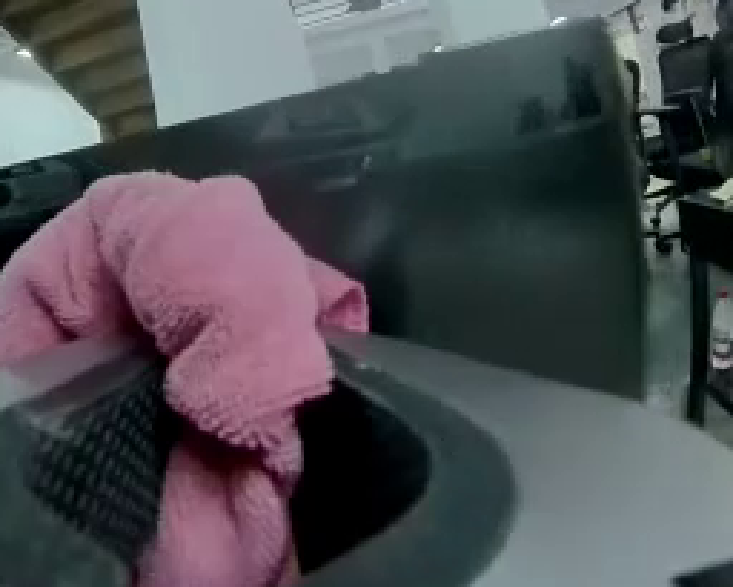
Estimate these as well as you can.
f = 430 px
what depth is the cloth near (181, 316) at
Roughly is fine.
81 mm
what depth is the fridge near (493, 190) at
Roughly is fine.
129 mm
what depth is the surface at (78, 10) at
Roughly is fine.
1738 mm
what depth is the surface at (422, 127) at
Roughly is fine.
118 mm
